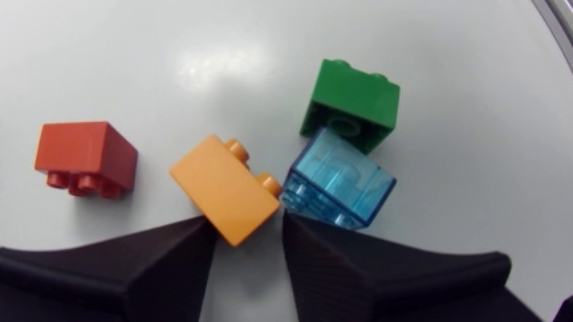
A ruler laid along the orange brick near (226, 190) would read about 1.3 inches.
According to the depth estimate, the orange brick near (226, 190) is 3.6 inches from the camera.
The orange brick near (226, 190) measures 0.8 inches across.
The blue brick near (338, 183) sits 3.6 inches from the camera.
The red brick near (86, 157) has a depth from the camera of 3.7 inches.
